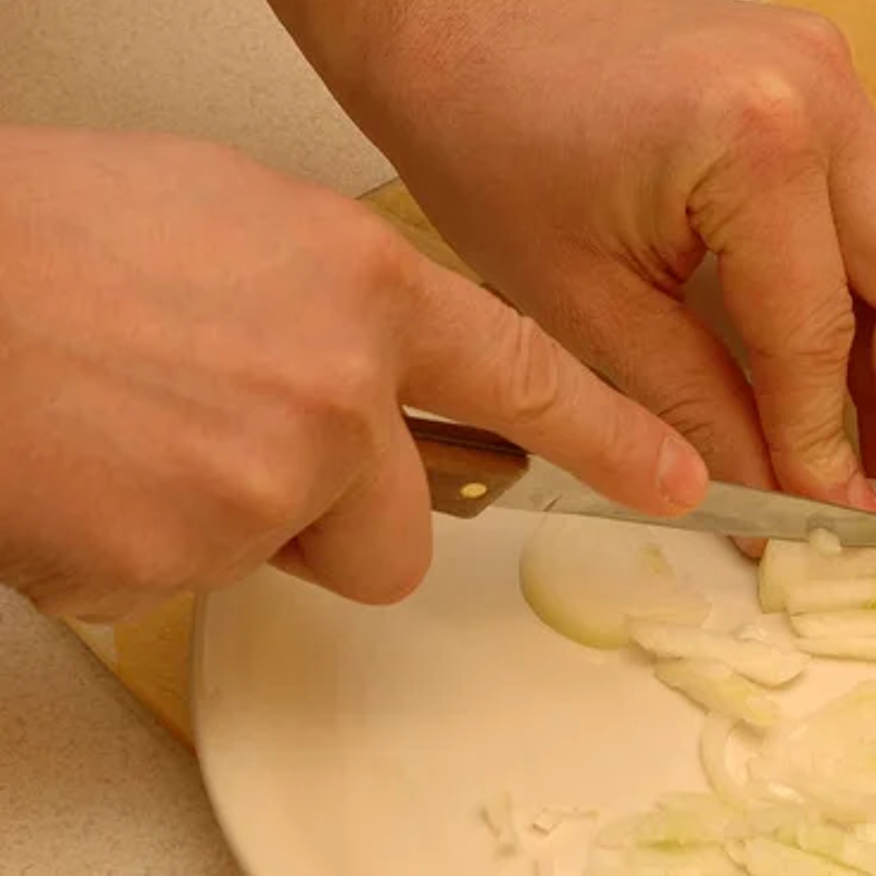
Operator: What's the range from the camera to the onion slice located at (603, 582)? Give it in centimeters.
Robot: 64 centimeters.
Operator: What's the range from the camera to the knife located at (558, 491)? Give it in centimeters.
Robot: 59 centimeters.
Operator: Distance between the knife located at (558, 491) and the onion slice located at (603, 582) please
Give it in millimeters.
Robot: 55 millimeters.
